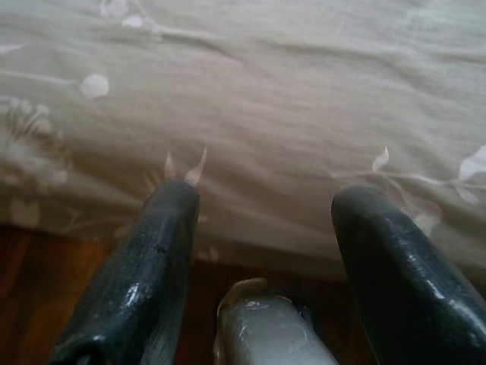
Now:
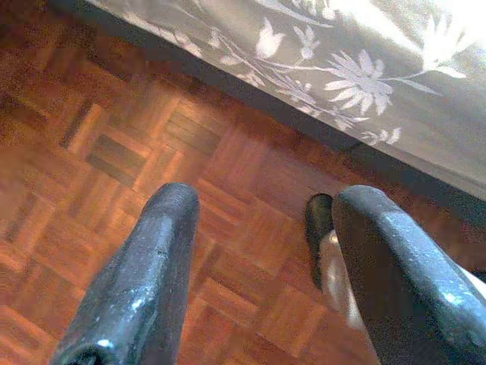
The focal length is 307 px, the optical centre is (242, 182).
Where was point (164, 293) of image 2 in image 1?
on the gripper
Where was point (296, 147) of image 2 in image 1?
hidden
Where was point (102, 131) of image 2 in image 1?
out of view
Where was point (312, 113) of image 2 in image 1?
hidden
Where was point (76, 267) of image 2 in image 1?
out of view
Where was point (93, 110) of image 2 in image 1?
out of view
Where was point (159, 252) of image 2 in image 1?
on the gripper
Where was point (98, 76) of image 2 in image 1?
out of view
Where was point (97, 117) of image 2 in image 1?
out of view
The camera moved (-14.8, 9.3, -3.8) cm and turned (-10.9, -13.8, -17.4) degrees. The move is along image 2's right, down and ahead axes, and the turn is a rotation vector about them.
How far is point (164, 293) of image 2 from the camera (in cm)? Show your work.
Match in image 1: it moves with the camera, so can't triangulate
Estimated depth ≈ 6.0 cm
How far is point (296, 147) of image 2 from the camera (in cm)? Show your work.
Match in image 1: hidden, so can't triangulate
Estimated depth ≈ 68.5 cm
